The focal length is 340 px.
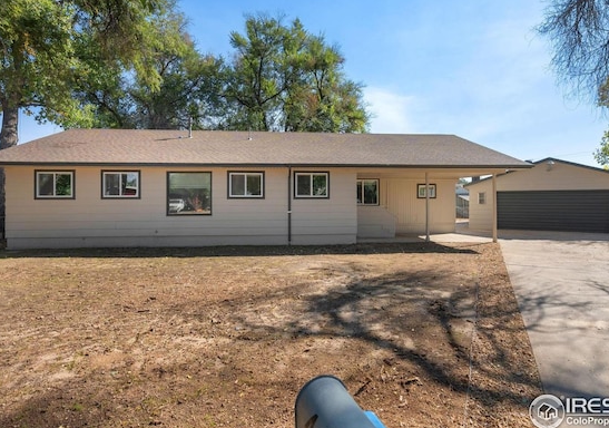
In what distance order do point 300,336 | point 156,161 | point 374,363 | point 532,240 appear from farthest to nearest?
point 532,240 > point 156,161 > point 300,336 > point 374,363

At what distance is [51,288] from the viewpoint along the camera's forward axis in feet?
20.6

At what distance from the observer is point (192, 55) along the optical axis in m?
26.1

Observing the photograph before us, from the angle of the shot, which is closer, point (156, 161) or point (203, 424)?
point (203, 424)

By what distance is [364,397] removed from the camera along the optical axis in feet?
9.15

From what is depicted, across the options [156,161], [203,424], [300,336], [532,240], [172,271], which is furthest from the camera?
[532,240]

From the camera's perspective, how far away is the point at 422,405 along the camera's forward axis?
8.73 feet

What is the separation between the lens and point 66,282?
6.71 metres

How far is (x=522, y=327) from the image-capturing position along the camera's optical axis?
4.29 m

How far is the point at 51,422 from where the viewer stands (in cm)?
245

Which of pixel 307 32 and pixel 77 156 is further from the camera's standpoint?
pixel 307 32

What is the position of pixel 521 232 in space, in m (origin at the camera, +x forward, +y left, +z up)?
(16.73, -10.70, -0.89)

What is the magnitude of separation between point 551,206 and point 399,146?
947 cm

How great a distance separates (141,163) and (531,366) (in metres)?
10.6

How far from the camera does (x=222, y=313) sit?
16.0 feet

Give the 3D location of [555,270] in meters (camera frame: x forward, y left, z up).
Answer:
(7.67, -5.67, -1.27)

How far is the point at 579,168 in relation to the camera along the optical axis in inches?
641

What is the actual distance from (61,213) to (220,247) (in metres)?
5.11

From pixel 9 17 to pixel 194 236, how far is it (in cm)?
777

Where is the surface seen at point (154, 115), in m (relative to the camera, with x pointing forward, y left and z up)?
(24.95, 10.86, 7.15)

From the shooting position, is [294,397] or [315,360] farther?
[315,360]

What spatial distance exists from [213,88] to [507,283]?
82.2 ft

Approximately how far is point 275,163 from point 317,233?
2.81m
